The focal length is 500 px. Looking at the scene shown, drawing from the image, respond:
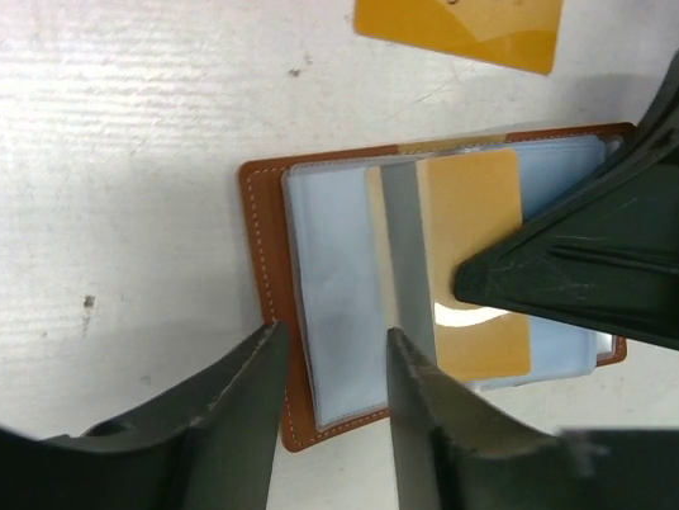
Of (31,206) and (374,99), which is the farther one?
(374,99)

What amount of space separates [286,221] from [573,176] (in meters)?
0.110

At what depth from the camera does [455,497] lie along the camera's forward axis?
0.179 feet

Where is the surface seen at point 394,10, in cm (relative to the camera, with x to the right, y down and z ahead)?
(1.9, -8.3, 17.3)

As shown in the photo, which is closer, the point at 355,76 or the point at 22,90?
the point at 22,90

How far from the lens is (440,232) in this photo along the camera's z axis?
0.181 m

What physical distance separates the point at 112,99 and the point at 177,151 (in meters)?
0.023

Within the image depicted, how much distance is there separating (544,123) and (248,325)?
141mm

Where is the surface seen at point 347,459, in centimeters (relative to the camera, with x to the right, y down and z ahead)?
(0.3, 8.3, 19.7)

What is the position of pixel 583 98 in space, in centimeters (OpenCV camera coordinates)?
(10.1, -6.5, 20.7)

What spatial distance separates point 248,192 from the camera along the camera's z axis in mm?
166

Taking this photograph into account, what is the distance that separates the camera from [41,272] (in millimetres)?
149

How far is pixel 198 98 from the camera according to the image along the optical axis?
0.515 feet

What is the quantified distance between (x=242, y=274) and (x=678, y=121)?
14.5 centimetres

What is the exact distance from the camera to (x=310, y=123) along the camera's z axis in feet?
0.558

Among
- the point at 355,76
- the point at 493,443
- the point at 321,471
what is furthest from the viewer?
the point at 321,471

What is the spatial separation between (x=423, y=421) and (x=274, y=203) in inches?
4.19

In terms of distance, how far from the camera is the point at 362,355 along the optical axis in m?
0.189

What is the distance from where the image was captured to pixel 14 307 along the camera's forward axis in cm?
14.9

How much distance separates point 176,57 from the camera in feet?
0.502

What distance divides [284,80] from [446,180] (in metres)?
0.065

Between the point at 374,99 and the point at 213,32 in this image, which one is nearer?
the point at 213,32

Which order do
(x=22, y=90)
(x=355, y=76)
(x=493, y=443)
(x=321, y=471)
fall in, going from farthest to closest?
(x=321, y=471)
(x=355, y=76)
(x=22, y=90)
(x=493, y=443)
